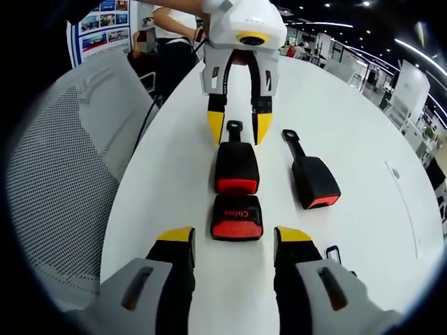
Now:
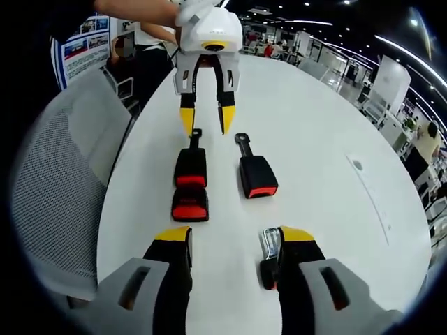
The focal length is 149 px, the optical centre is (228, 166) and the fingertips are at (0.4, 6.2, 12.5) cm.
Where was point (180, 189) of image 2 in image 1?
[222, 196]
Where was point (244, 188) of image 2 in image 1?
[300, 196]
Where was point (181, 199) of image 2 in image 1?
[225, 210]
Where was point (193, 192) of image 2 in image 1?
[243, 202]
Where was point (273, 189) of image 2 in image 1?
[334, 198]
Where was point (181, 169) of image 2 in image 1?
[222, 170]
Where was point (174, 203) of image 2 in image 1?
[216, 215]
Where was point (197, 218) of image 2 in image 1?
[249, 237]
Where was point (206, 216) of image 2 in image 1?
[261, 234]
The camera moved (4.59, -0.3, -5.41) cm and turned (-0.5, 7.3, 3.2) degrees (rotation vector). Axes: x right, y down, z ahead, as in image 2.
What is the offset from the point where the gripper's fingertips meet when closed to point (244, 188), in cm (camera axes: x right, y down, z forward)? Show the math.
Same point in image 1: (300, 196)
Lens distortion: too large to triangulate
Depth ≈ 22.9 cm
Right of the camera = (x - centre x) · depth / focal length = (244 - 228) · 22.9 / 149 = 2.5 cm
Down from the camera = (y - centre y) · depth / focal length = (188 - 166) · 22.9 / 149 = 3.4 cm
From the fingertips = (right, down, depth) - fingertips = (2.5, 3.4, 22.9) - (0.4, 6.2, 12.5) = (2.1, -2.8, 10.4) cm
Between the fingers? no
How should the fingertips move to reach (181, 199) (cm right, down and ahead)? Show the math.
Same point in image 1: (225, 210)
Lens distortion: too large to triangulate
Depth ≈ 18.7 cm
Right of the camera ≈ -6.2 cm
Down from the camera ≈ 4.4 cm
From the fingertips = (right, down, depth) - fingertips = (-6.2, 4.4, 18.7) - (0.4, 6.2, 12.5) = (-6.6, -1.8, 6.2) cm
Between the fingers? no
